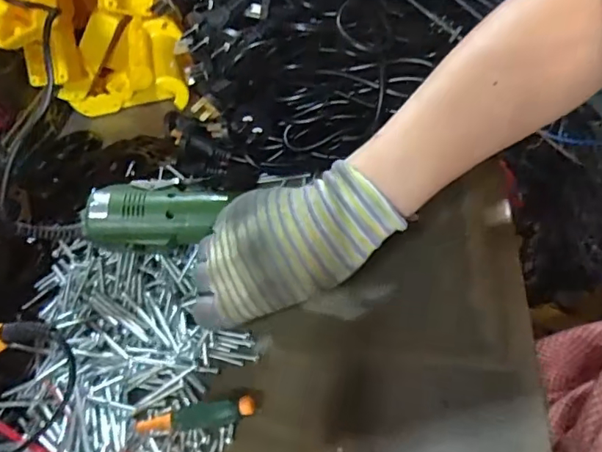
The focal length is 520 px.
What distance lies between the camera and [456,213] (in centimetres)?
41.5

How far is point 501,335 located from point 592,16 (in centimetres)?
20.2

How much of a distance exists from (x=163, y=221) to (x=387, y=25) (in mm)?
231

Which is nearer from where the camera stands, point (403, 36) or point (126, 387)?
point (126, 387)

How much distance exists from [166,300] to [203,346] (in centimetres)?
4.8

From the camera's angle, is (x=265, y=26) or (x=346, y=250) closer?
(x=346, y=250)

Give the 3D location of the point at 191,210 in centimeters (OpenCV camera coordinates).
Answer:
(-8.1, -1.1, 38.2)

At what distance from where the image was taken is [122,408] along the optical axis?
33.4cm

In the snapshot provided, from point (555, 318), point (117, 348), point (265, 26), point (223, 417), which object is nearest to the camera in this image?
point (223, 417)

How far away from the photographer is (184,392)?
34.7 centimetres

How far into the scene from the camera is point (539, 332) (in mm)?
1016

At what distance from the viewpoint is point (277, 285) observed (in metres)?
0.314

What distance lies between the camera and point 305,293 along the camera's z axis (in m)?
0.320

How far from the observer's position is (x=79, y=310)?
1.234 feet

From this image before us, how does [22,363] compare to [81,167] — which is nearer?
[22,363]

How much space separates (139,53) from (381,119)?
248 mm

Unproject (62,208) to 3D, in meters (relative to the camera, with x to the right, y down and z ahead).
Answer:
(-0.209, -0.015, 0.452)

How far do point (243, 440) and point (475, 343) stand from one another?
16.0 centimetres

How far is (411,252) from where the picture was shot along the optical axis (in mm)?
398

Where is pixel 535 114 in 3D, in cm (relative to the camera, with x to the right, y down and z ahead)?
(15.3, -7.2, 33.7)

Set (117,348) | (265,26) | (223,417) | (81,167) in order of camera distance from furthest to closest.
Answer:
(81,167) → (265,26) → (117,348) → (223,417)

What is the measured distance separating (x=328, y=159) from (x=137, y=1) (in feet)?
0.741

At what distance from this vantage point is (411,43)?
41.4cm
